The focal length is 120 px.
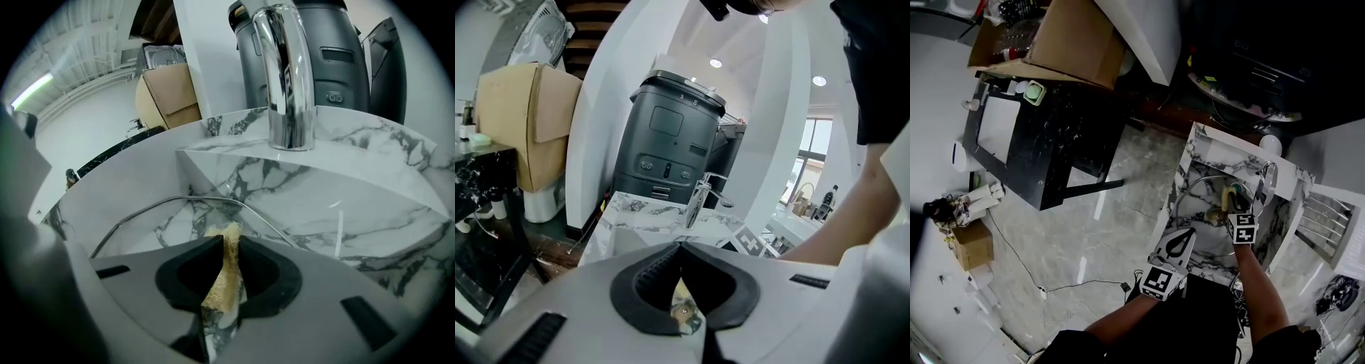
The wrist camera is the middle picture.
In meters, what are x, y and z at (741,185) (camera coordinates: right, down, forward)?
(0.302, 0.019, 0.597)

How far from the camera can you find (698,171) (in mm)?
746

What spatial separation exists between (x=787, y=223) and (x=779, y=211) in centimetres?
14.6

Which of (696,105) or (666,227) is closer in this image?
(666,227)

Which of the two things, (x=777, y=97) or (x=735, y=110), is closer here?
(x=777, y=97)

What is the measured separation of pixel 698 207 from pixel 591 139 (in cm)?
58.1

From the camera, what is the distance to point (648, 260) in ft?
0.238

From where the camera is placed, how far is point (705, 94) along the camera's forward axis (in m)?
0.548

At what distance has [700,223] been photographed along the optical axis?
40.0 cm

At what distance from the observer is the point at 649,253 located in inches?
3.26

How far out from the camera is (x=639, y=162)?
620 millimetres

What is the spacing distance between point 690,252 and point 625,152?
2.129 ft

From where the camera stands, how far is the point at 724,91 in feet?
12.170

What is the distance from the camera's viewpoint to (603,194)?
0.911 metres

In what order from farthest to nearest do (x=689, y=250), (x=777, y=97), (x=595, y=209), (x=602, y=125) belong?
(x=595, y=209)
(x=602, y=125)
(x=777, y=97)
(x=689, y=250)

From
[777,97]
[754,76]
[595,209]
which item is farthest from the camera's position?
[754,76]

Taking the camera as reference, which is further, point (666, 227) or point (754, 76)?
point (754, 76)

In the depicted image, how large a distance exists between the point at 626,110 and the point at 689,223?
43.49 inches

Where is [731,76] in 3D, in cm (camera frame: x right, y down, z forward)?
(176.4, -379.7, 347.3)

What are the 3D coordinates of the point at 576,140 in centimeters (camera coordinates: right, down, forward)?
(-47.6, -19.0, 43.3)

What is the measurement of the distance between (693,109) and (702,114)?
65 mm

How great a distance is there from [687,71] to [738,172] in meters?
4.600

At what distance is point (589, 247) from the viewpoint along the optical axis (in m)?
0.141
